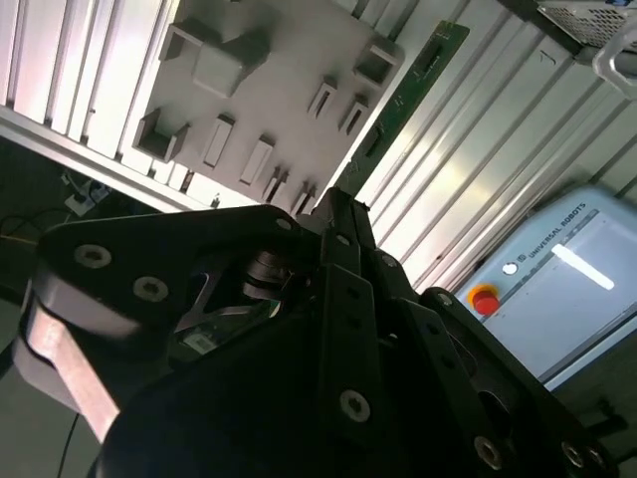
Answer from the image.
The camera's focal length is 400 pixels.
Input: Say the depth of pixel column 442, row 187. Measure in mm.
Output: about 451 mm
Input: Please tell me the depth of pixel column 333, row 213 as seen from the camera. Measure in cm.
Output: about 15 cm
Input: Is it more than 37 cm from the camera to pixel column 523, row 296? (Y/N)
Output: Y
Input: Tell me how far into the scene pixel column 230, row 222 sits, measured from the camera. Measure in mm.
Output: about 105 mm
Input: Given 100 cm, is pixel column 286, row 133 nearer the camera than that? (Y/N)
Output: Y
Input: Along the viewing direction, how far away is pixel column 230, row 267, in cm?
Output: about 11 cm
